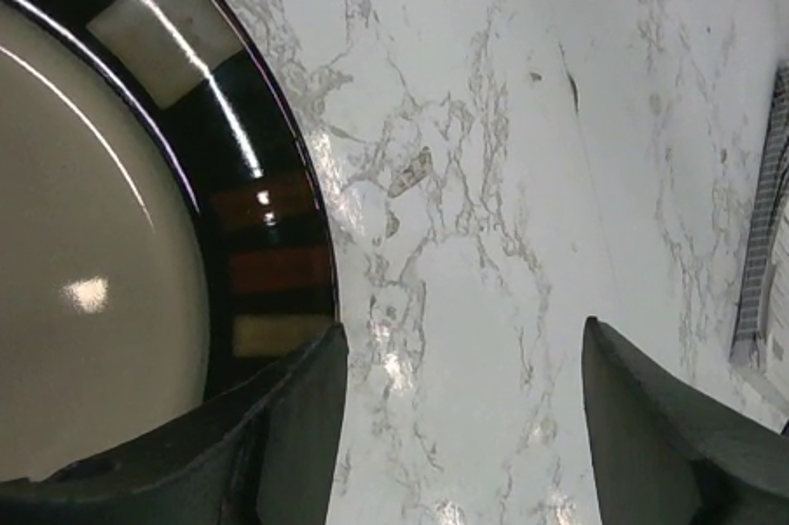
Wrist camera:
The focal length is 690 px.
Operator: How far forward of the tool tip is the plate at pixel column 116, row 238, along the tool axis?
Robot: 1.0 inches
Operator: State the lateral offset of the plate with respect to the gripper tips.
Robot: Left by 3.3 inches
